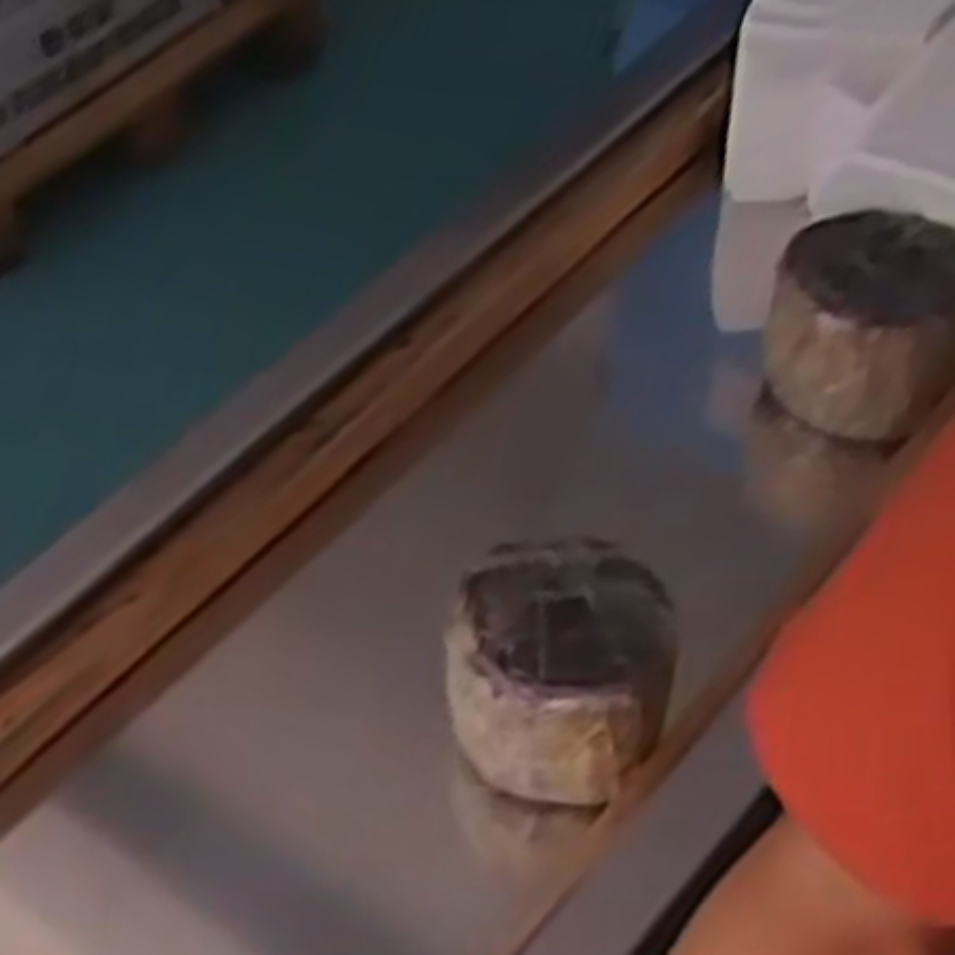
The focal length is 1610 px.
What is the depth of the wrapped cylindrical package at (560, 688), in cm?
64.6
